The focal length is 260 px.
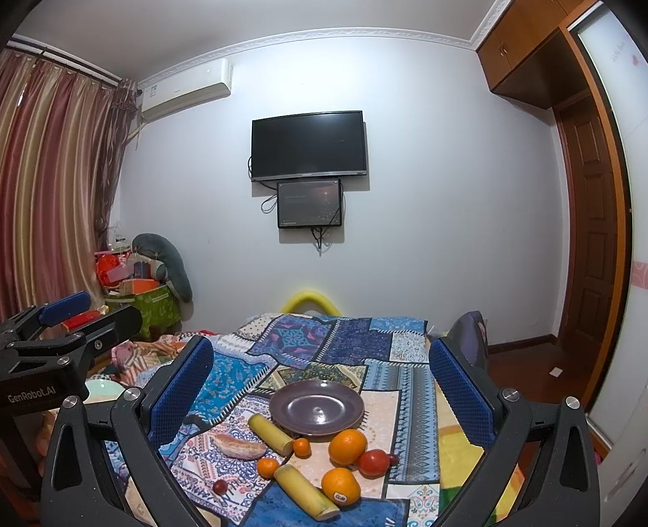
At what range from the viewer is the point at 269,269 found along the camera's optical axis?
5.456ft

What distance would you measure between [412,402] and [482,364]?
3.869ft

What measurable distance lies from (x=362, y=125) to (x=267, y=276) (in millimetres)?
1147

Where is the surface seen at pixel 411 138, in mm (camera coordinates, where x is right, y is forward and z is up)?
(571, 1469, 813)

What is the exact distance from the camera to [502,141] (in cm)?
139.4

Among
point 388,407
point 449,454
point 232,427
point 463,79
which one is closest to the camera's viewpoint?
point 449,454

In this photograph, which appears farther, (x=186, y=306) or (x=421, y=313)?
(x=186, y=306)

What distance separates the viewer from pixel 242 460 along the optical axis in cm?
32.1

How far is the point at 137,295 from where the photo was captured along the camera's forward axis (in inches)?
51.23

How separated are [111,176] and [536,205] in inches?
132.99

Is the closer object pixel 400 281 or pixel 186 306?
pixel 400 281

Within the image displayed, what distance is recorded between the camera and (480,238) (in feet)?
4.948

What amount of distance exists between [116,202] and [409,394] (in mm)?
2465

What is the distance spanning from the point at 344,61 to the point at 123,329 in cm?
197.3

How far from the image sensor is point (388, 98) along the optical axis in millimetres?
1443

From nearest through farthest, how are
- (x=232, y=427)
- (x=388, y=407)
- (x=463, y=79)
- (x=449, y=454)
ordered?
(x=449, y=454), (x=232, y=427), (x=388, y=407), (x=463, y=79)

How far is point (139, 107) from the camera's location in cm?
158.6

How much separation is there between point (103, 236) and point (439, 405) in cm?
238.3

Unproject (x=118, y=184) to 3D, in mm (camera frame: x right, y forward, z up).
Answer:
(-1815, 1672, 711)

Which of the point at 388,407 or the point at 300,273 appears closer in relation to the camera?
the point at 388,407

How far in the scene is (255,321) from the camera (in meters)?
0.874

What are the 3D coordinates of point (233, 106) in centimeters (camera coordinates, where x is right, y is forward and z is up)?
(-65.1, 153.9, 114.0)

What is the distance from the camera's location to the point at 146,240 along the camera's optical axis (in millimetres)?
1565
